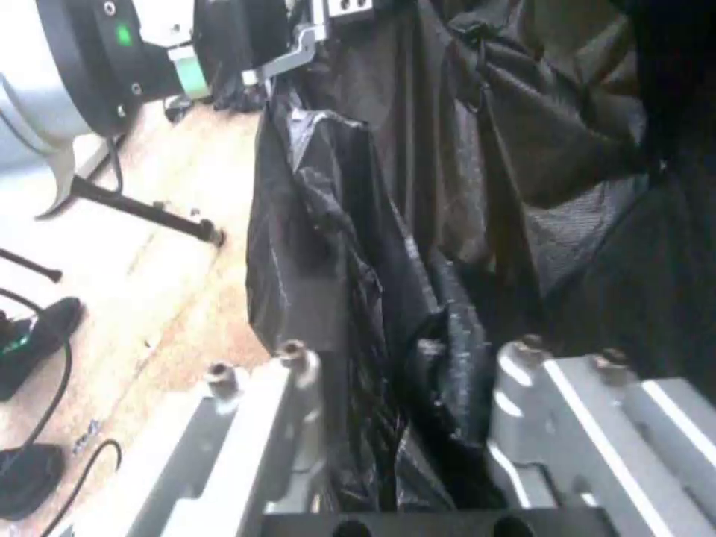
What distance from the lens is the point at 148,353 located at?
0.789m

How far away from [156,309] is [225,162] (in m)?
0.338

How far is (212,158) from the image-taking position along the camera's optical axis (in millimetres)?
1014

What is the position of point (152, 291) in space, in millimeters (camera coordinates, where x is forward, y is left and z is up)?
(871, 505, -41)

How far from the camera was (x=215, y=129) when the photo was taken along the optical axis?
1.076 meters

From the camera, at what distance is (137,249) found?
0.967 meters

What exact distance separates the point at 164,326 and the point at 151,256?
7.94 inches

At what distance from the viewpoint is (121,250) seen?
3.249 ft

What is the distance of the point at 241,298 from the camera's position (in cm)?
75.2

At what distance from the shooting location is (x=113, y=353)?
0.833 meters

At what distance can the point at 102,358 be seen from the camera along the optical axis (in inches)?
33.10

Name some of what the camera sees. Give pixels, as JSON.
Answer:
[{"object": "trash bag", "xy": [372, 284]}]

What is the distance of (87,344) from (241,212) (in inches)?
18.00

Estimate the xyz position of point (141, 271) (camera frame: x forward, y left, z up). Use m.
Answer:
(0.920, 0.563, -0.006)
